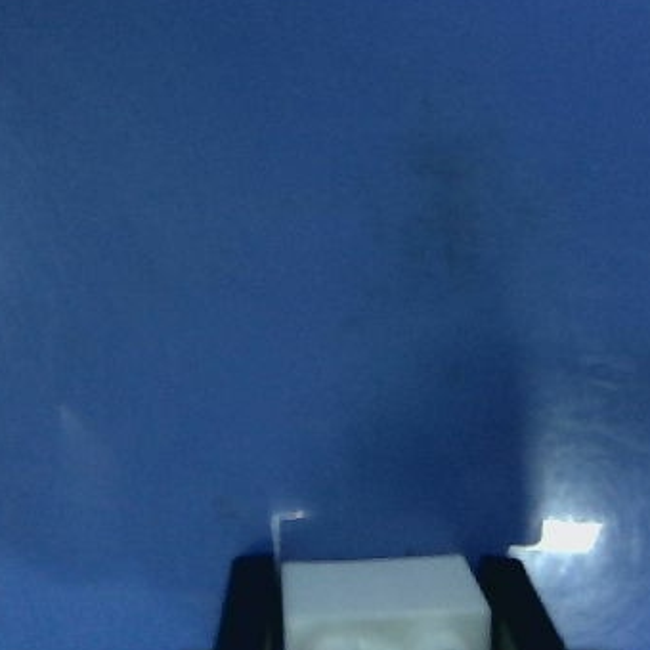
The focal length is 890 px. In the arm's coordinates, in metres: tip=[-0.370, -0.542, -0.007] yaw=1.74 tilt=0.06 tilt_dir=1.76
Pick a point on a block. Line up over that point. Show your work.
Block: at (385, 633)
Going straight down, the gripper lands at: (384, 597)
Gap right in the image ≈ -0.003 m
Gap up in the image ≈ 0.007 m, ignoring height (the point only appears below the landing spot because of the viewpoint)
Image right, in the arm's axes = (cos(yaw), sin(yaw)) = (cos(1.74), sin(1.74)) = (-0.168, 0.986)
Image up, in the arm's axes = (-sin(yaw), cos(yaw)) = (-0.986, -0.168)
Move = gap right × image right + gap up × image up = -0.003 × (-0.168, 0.986) + 0.007 × (-0.986, -0.168) = (-0.006, -0.004) m
New position = tip + move = (-0.370, -0.542) + (-0.006, -0.004) = (-0.376, -0.546) m
Distance to move = √((-0.006)² + (-0.004)²) = 0.007 m
Lined up before moving (within 0.02 m)? 0.007 < 0.02, so yes
